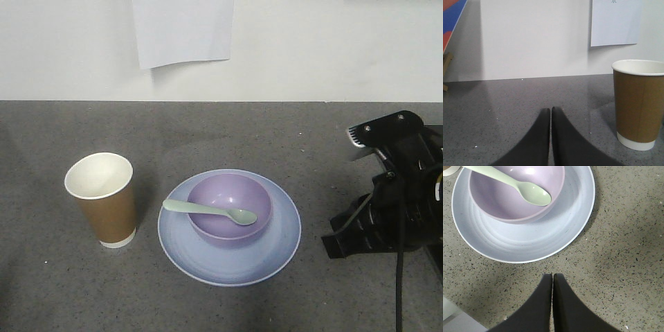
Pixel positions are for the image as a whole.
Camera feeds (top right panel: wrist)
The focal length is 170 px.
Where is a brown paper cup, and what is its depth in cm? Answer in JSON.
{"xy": [639, 103], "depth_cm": 24.2}
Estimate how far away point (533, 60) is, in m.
0.642
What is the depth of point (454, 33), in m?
0.604
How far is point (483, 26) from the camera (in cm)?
60.1
